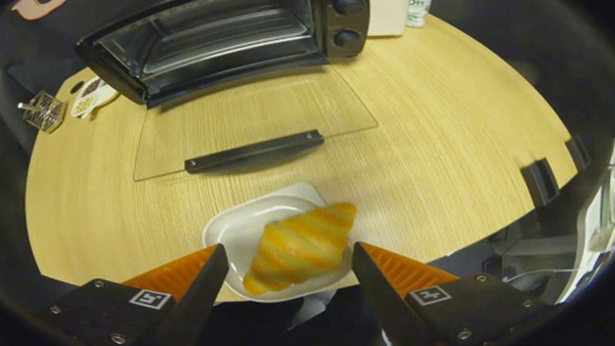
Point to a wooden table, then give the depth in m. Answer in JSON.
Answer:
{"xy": [440, 133], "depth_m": 0.290}

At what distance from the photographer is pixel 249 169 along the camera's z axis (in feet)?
0.915

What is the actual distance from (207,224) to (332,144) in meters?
0.177

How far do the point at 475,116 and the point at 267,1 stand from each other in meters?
0.402

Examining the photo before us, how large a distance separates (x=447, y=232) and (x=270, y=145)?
0.738 feet

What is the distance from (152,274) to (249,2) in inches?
17.91

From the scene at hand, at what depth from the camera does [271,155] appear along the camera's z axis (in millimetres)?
252

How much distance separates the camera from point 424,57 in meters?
0.352

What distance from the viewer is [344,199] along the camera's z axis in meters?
0.261

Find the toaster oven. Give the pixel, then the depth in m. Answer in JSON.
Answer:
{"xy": [222, 35], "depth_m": 0.283}

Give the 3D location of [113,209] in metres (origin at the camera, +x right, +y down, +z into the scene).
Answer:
(-0.276, 0.064, 0.271)

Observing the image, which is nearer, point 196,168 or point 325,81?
point 196,168

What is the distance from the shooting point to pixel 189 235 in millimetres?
254

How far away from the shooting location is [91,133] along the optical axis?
0.325 m

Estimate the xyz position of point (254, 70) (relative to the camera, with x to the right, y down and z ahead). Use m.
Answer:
(-0.070, -0.161, 0.304)

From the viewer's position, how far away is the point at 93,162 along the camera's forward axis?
0.990 ft

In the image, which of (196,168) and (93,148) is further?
(93,148)

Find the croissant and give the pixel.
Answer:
(298, 247)

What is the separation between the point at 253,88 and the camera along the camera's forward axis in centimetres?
33.2
